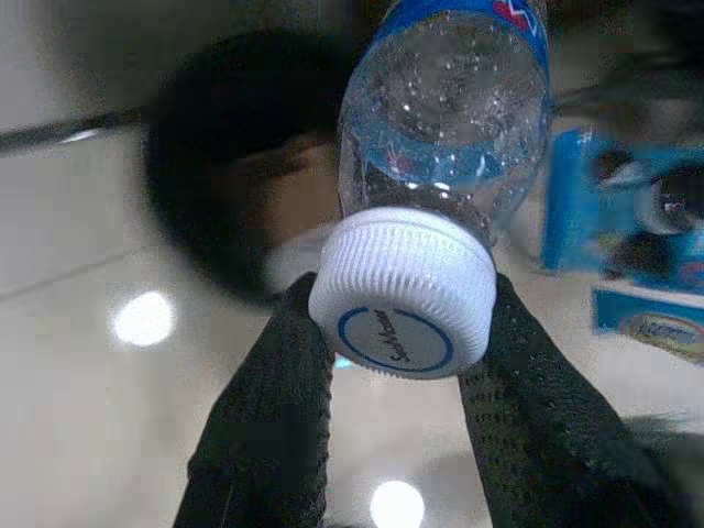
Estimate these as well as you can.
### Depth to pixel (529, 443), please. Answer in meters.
0.060

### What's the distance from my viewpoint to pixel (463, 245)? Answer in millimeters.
68

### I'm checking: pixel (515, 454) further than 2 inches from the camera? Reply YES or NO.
YES.

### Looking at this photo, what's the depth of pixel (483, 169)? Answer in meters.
0.087

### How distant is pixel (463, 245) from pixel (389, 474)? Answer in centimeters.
62.2

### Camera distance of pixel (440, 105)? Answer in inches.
3.7

